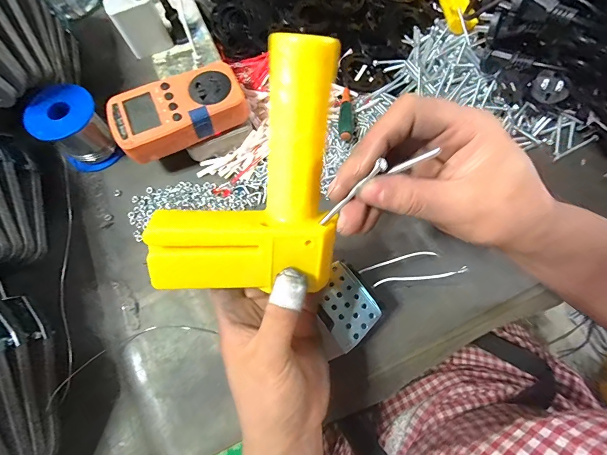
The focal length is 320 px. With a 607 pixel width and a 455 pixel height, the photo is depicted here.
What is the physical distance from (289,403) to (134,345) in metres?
0.19

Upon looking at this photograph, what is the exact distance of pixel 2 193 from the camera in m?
0.31

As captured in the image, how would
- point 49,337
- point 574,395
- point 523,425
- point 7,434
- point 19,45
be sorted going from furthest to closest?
point 574,395, point 19,45, point 49,337, point 7,434, point 523,425

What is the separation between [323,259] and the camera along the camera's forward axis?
0.20 metres

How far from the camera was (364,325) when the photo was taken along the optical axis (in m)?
0.28

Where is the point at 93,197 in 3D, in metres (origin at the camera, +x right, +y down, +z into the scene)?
(-0.237, -0.034, 0.361)

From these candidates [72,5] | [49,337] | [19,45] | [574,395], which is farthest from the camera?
[72,5]

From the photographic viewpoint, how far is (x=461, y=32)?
36.8cm

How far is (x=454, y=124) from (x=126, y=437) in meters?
0.34

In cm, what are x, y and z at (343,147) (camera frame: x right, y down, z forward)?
(4.5, -8.9, 35.9)

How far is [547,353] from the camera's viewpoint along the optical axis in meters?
0.44

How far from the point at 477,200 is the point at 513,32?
0.834ft

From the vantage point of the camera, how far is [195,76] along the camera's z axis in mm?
330

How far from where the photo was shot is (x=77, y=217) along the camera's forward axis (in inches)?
13.89

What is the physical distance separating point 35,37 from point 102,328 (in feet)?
1.05

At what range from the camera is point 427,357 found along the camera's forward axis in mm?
305

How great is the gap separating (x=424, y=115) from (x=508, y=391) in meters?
0.33

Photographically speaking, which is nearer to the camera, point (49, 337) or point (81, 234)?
point (49, 337)

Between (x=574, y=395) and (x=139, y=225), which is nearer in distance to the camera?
(x=139, y=225)

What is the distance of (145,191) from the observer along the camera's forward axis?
1.172ft

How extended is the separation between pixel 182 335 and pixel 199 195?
0.472 ft

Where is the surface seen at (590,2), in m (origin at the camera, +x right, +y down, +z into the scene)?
(0.257, -0.201, 0.287)

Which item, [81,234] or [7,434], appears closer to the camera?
[7,434]
